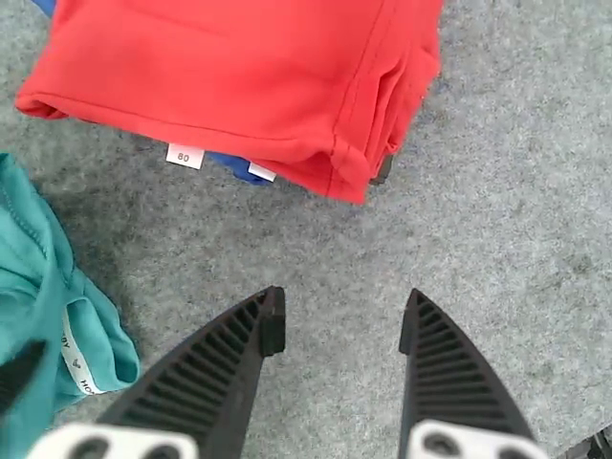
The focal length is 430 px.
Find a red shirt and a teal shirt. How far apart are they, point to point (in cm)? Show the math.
Red shirt: at (239, 67), depth ≈ 18.1 cm
Teal shirt: at (37, 316), depth ≈ 18.5 cm
Difference across the image ≈ 13.6 cm
Depth difference = 18.5 - 18.1 = 0.4 cm
Total distance = sqrt(difference across the image^2 + depth difference^2) = sqrt(13.6^2 + 0.4^2) = 13.6 cm
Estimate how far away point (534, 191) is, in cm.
26.6
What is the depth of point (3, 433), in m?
0.15
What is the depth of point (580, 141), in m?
0.27
